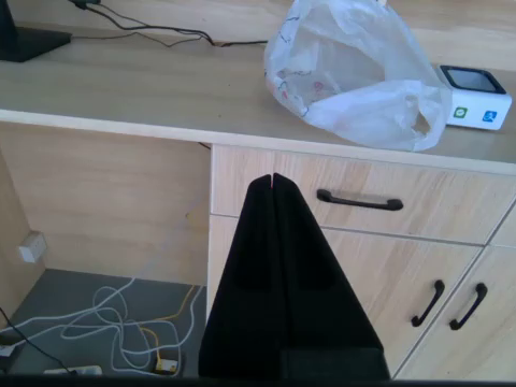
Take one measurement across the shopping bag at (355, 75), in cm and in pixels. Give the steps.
True size ~ 26.5 cm
Edges: (264, 75), (438, 75)
Apparent size = 438 - 264 = 174 px
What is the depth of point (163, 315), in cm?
138.1
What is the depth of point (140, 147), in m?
1.106
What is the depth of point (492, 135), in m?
0.564
